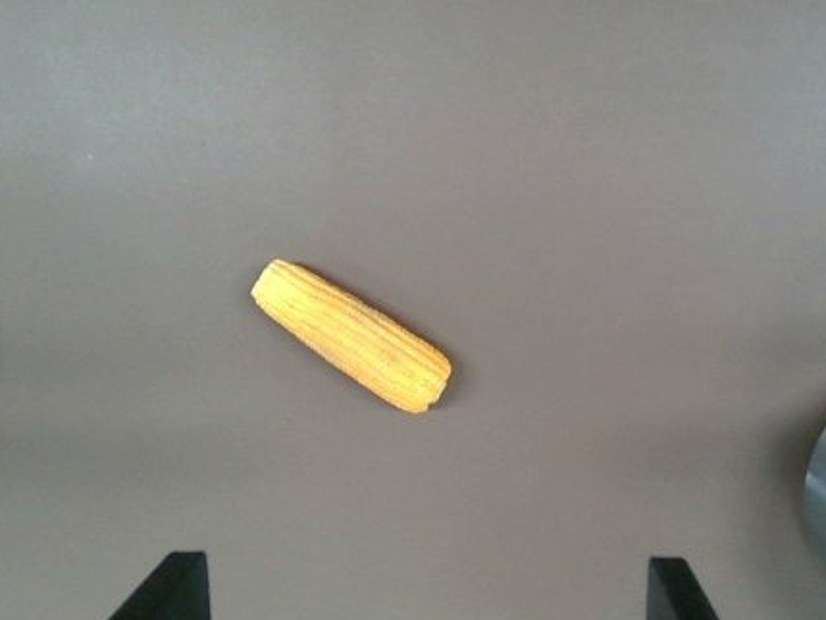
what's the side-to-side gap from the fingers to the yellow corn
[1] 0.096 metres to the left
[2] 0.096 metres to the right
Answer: [1] 0.096 metres to the left
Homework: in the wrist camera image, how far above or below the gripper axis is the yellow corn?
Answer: 0.007 metres up
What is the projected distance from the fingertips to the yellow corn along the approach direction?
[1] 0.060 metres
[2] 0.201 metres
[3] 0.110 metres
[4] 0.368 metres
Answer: [4] 0.368 metres
